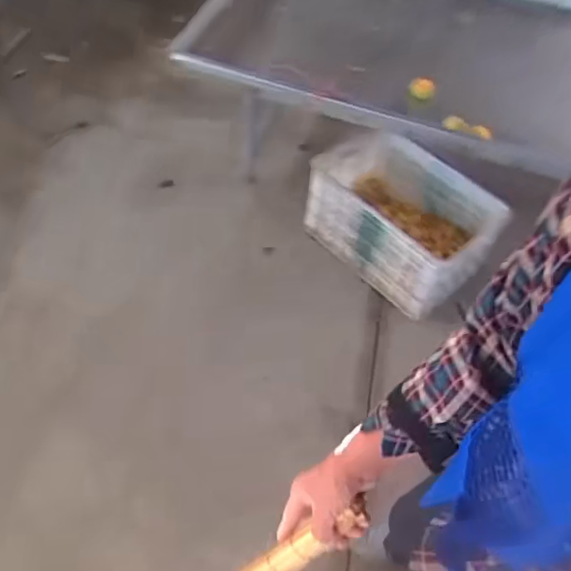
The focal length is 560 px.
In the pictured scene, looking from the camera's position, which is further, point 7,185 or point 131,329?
point 7,185

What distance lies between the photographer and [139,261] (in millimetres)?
1831

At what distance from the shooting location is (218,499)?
1.62 metres

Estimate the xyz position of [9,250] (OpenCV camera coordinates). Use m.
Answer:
(-1.053, -0.135, 2.122)

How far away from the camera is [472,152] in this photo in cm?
181.6

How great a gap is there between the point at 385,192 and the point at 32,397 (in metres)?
1.25

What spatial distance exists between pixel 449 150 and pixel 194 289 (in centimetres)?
93.7

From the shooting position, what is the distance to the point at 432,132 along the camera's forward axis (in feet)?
5.25

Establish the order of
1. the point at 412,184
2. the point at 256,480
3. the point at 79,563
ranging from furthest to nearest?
the point at 412,184, the point at 256,480, the point at 79,563

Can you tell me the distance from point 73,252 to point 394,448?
4.807ft

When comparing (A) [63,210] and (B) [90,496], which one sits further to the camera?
(A) [63,210]

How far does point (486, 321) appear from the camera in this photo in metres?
0.48

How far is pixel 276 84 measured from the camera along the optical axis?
5.402 ft

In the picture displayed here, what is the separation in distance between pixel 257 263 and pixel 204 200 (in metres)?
0.35

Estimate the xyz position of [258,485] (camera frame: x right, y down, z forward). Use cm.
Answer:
(-8.0, 59.3, 164.6)

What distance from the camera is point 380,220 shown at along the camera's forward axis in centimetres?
157.3

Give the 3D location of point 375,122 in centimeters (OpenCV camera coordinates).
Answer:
(26.0, -47.1, 160.6)

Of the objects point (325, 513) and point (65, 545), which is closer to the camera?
point (325, 513)

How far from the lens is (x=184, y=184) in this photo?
6.690ft

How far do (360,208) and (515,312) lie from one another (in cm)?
124.3

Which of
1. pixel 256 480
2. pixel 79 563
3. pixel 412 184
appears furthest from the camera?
pixel 412 184

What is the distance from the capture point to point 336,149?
1.77 metres

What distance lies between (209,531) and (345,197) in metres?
1.05
